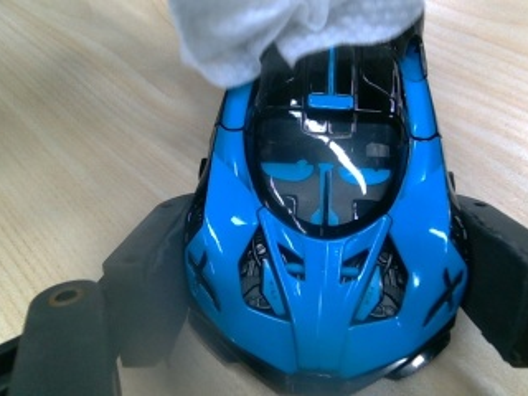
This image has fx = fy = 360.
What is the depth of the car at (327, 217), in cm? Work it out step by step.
Physical size ≈ 5.8 cm
Edge pixels: (185, 240), (454, 197)
Size in pixels = sqrt((454 - 185)^2 + (240 - 197)^2) = 272 px
Distance from the camera = focal length * physical size / size in pixels = 360 * 5.8 / 272 = 7.7 cm
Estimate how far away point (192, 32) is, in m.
0.084
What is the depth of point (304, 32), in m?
0.090
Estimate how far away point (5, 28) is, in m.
0.165
